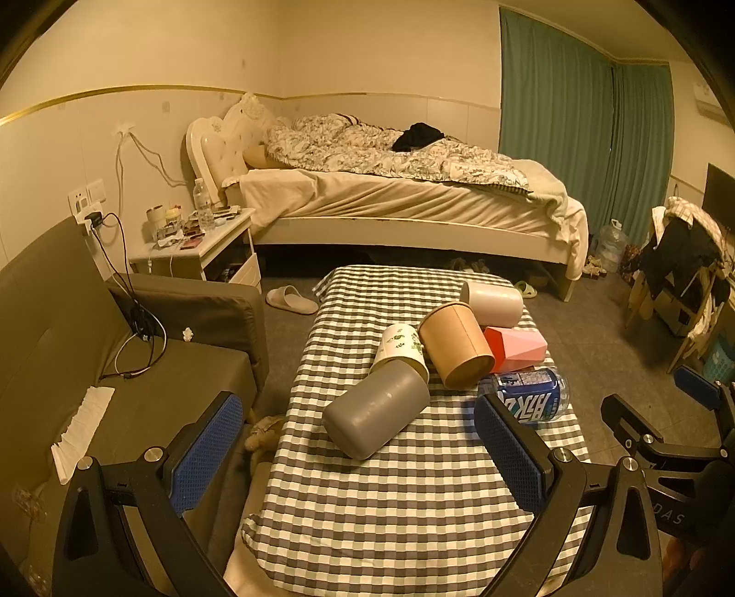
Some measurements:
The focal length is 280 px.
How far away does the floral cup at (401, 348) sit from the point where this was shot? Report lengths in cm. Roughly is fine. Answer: About 32 cm
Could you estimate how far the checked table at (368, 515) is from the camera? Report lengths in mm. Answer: About 226 mm
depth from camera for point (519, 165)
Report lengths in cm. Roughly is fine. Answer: About 140 cm
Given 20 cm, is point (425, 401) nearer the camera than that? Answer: No
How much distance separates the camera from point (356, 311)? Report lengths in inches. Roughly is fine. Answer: About 19 in
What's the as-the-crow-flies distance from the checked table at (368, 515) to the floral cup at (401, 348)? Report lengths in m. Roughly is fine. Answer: About 0.19 m
